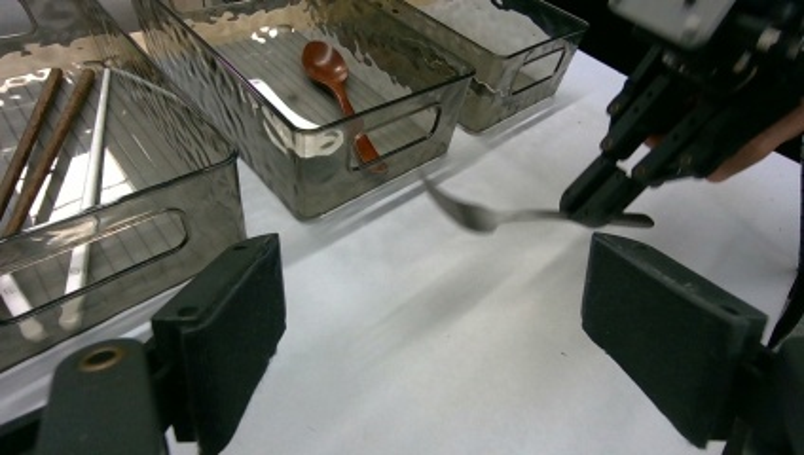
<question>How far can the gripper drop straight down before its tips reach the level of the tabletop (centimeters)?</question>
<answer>13.0 centimeters</answer>
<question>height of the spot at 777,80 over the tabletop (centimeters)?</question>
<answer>15.3 centimeters</answer>
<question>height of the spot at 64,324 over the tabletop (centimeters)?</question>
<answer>1.6 centimeters</answer>
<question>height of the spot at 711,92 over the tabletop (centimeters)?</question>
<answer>13.7 centimeters</answer>
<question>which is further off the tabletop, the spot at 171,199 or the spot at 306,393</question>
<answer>the spot at 171,199</answer>
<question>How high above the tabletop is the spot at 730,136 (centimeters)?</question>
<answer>12.8 centimeters</answer>
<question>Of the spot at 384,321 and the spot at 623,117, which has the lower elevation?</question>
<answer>the spot at 384,321</answer>
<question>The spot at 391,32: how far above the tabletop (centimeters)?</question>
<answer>5.9 centimeters</answer>
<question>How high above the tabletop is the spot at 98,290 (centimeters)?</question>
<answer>2.8 centimeters</answer>
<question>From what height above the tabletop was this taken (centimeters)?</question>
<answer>21.8 centimeters</answer>
